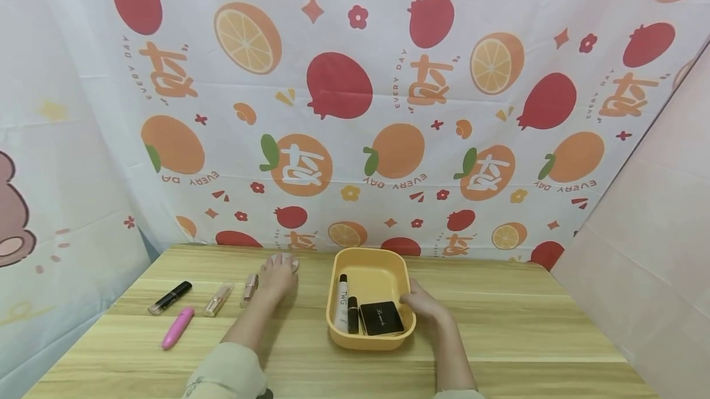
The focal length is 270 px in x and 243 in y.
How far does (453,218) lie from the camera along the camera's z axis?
67.7 centimetres

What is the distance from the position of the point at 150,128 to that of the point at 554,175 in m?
0.86

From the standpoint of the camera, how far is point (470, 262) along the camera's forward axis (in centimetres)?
75.0

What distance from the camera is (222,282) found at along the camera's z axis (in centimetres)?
58.4

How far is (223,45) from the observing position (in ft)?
1.44

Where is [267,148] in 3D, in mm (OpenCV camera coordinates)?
(-168, -110, 537)

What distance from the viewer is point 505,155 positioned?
582mm

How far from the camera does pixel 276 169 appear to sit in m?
0.57

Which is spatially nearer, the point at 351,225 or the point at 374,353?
the point at 374,353

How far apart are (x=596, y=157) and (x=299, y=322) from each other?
2.473 feet

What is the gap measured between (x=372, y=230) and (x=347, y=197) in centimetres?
12.9

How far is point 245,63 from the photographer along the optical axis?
45.1cm

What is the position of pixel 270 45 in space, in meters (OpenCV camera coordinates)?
(-0.133, -0.272, 0.440)

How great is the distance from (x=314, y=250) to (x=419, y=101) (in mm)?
478

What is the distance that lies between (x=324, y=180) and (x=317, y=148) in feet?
0.27

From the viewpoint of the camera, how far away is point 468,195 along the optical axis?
0.64m

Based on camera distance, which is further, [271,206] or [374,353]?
[271,206]

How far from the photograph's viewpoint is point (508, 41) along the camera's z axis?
0.44 metres

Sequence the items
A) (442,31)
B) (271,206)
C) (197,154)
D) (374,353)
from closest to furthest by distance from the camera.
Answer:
(442,31)
(374,353)
(197,154)
(271,206)

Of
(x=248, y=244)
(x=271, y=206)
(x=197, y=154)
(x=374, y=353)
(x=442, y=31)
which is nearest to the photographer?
(x=442, y=31)

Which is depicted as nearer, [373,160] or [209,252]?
[373,160]

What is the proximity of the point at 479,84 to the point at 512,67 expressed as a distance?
6.3 centimetres

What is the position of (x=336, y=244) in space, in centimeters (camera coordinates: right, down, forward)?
(-4.7, 13.0, 70.8)
